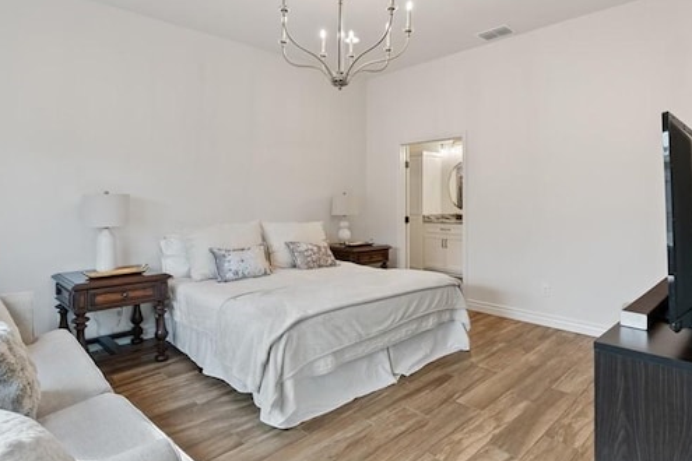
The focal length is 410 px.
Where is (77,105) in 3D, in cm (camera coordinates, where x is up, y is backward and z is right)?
(102, -330, -219)

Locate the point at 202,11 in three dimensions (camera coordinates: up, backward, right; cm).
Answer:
(192, -351, -126)

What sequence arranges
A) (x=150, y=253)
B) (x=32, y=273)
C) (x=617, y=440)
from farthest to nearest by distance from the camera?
(x=150, y=253), (x=32, y=273), (x=617, y=440)

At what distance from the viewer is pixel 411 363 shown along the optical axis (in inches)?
120

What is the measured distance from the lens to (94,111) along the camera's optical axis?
339 centimetres

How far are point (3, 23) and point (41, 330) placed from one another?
7.68 ft

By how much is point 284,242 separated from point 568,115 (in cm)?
294

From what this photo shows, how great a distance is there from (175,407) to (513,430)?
1963 millimetres

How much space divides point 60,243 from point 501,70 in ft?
14.3

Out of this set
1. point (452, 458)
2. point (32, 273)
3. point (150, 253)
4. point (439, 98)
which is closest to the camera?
point (452, 458)

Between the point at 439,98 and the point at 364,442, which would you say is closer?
the point at 364,442

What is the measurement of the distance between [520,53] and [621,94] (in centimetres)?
102

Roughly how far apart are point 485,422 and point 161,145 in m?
3.40

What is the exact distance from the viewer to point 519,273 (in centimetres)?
427

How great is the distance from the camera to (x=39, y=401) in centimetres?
164

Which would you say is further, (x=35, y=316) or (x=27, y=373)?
(x=35, y=316)

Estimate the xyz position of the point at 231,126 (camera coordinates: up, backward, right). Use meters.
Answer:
(1.08, -4.22, -1.19)

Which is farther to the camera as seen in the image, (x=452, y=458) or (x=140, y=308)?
(x=140, y=308)

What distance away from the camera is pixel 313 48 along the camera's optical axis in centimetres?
436

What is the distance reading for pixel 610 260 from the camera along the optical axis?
367cm

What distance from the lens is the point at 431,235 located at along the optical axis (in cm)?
717

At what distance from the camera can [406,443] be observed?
2226 millimetres

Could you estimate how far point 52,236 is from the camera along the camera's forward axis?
326cm
